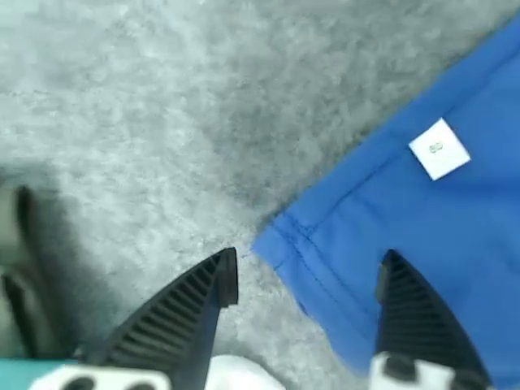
**Question:** will need to grip the small white label, how wide is it
**Answer:** 1.5 centimeters

**Question:** What's the depth of the small white label in this frame?
**Answer:** 13.2 centimeters

